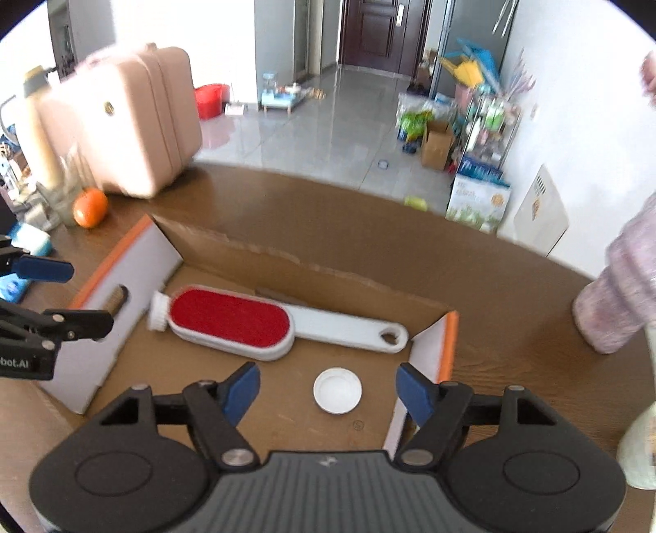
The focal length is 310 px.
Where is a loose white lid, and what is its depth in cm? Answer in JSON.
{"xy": [338, 389], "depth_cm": 25.7}
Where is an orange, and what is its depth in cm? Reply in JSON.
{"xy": [90, 207], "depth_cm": 35.3}
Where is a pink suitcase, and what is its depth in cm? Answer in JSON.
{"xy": [126, 119], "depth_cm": 28.2}
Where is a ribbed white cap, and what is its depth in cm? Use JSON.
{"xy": [158, 311], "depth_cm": 26.8}
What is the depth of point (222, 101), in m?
2.256
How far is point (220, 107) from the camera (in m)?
2.274
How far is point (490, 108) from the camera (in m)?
1.228
